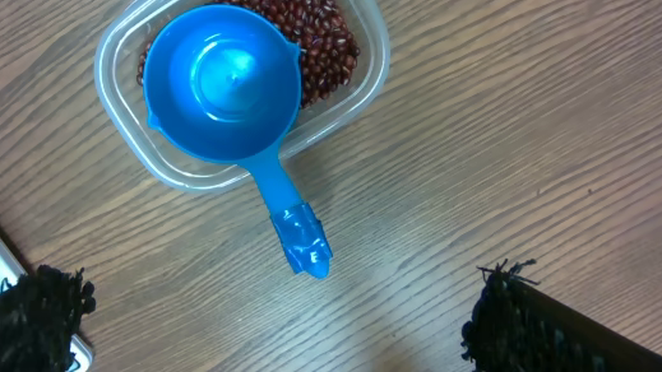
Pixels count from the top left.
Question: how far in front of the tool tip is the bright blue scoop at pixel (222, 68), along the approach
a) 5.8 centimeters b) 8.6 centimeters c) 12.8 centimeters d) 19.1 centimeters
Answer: d) 19.1 centimeters

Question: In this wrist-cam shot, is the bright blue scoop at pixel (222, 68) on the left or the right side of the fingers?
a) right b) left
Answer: b) left

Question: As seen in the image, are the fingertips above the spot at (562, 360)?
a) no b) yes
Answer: b) yes

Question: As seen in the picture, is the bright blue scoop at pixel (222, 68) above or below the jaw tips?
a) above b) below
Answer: a) above

